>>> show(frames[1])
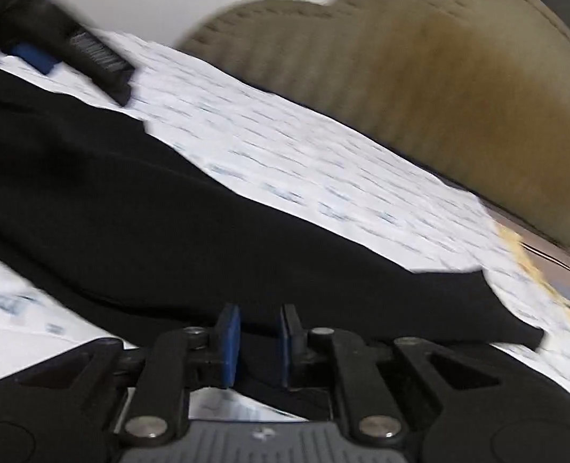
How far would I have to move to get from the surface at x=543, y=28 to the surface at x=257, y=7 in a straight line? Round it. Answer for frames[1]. It comes to 103 centimeters.
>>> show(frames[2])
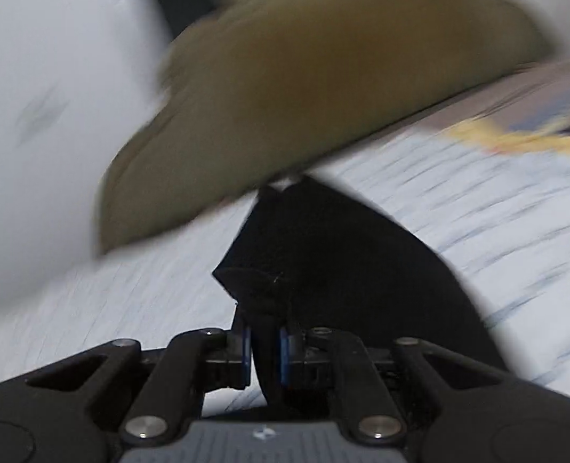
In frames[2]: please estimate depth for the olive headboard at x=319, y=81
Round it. 119 centimeters from the camera.
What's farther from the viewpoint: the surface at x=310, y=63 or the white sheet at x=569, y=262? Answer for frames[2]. I'd go with the surface at x=310, y=63.
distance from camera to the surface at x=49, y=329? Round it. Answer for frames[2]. Its depth is about 57 centimeters.
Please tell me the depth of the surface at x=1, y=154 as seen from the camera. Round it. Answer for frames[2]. Maybe 104 centimeters.
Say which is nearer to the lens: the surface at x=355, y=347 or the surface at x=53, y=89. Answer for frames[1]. Looks like the surface at x=355, y=347.
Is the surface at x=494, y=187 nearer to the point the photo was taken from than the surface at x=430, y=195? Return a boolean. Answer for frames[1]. False
